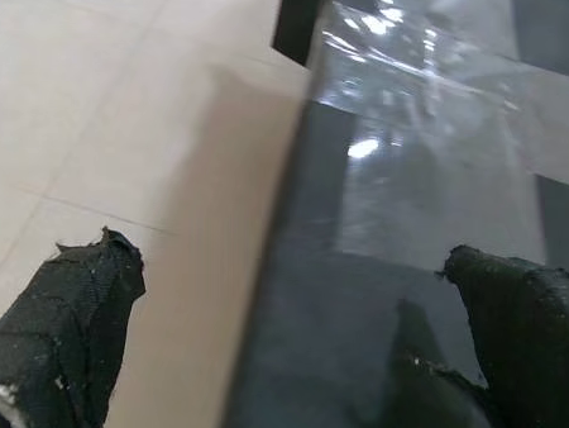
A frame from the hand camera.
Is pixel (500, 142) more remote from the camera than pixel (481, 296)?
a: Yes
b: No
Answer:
a
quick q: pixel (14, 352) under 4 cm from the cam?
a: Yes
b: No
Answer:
b
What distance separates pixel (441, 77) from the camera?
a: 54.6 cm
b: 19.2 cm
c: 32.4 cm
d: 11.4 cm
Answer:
b
